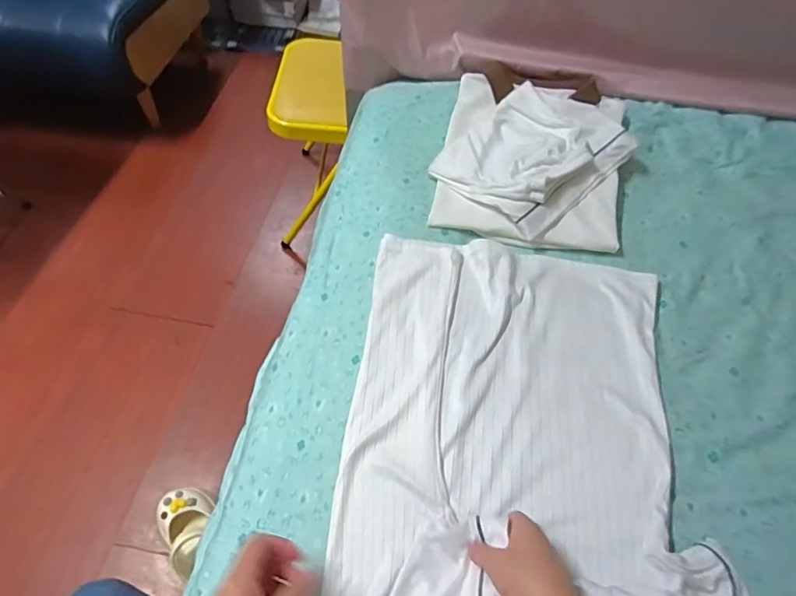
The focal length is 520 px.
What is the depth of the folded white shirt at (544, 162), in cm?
80.4
